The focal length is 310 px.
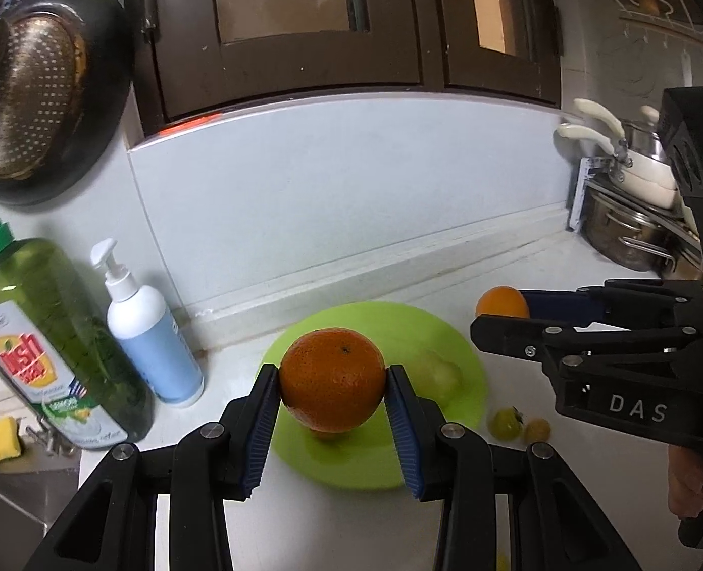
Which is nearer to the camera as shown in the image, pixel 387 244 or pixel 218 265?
pixel 218 265

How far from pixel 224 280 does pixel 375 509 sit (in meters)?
0.278

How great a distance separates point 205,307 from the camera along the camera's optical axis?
0.334 meters

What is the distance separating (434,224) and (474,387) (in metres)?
0.235

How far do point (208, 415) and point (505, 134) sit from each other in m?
0.534

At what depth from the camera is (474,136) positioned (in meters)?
0.367

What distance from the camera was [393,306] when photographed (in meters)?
0.365

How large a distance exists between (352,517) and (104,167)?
14.77 inches

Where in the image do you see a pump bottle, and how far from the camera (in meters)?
(149, 329), 0.219 meters

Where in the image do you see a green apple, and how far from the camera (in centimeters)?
(439, 372), 24.7 centimeters

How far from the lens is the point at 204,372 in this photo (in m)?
0.321

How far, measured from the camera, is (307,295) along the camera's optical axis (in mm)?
370

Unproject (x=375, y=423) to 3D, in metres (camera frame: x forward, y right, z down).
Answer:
(0.256, 0.023, 0.123)

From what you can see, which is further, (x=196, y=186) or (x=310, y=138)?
(x=310, y=138)

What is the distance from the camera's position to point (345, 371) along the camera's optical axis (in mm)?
104

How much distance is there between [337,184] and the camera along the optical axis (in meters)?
0.329

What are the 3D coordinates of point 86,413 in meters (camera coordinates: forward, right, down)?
(0.184, -0.236, 0.114)

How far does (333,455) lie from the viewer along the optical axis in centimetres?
22.6

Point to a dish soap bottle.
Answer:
(48,350)

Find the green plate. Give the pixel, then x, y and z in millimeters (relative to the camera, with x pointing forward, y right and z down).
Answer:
(467,355), at (295, 119, 70)

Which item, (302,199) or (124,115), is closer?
(124,115)
